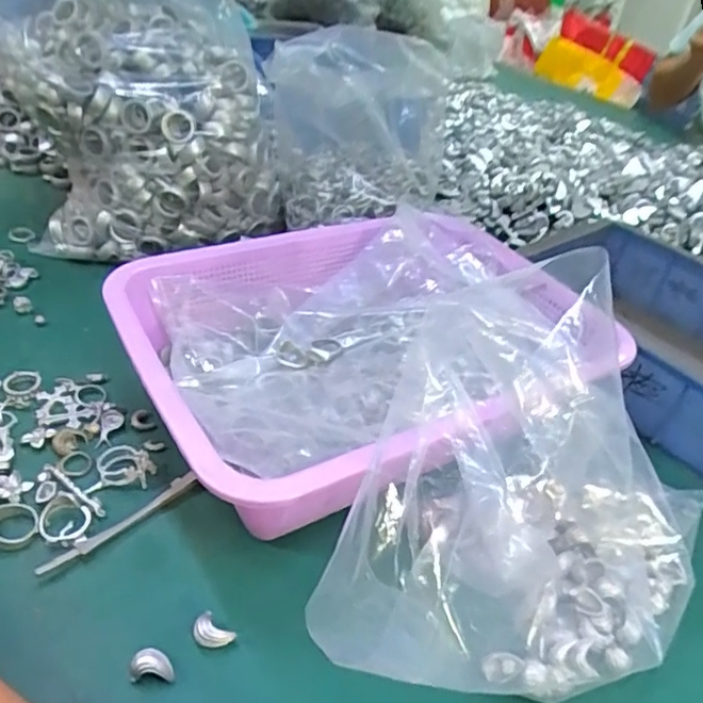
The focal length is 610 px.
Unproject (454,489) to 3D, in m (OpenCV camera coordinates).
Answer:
(0.050, 0.067, 0.299)

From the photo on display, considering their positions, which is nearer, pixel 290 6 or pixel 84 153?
pixel 84 153

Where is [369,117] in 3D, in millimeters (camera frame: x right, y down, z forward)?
(17, -227, 598)

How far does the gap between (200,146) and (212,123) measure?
0.022 m

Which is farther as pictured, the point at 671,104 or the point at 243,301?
the point at 671,104

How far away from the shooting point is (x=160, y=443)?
0.391 metres

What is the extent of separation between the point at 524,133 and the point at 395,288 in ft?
1.925

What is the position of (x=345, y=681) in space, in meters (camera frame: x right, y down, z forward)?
(-0.003, 0.156, 0.291)

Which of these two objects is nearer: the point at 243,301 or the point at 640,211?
the point at 243,301

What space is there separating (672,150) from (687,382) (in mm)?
668

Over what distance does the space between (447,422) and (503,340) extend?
6.0 cm

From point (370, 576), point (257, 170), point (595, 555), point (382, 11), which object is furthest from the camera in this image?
point (382, 11)

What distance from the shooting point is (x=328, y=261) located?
1.582 ft

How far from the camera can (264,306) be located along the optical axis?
1.465 feet

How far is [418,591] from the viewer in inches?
11.08

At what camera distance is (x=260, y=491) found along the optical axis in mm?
273

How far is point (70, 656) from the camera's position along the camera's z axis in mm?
284

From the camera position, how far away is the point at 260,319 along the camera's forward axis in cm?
44.3

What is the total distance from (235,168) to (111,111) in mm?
104

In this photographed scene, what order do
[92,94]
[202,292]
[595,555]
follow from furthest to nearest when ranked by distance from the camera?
[92,94], [202,292], [595,555]

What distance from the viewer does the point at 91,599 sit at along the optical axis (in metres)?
0.309

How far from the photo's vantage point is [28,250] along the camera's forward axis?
549mm

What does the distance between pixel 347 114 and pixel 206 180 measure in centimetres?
16.1
